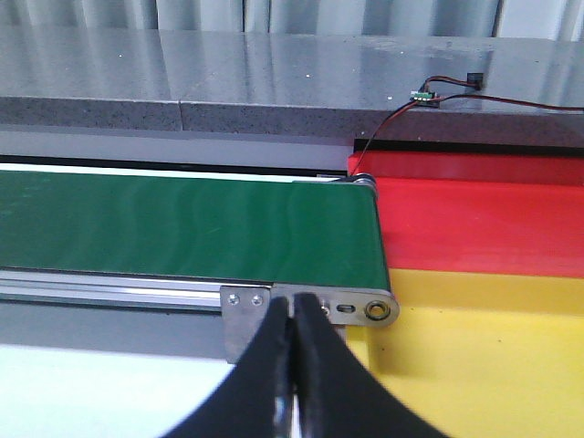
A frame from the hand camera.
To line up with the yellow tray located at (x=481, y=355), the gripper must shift right.
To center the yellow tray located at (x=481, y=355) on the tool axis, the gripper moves 0.133 metres right and 0.141 metres down.
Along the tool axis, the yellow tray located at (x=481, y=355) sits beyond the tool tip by 0.170 metres.
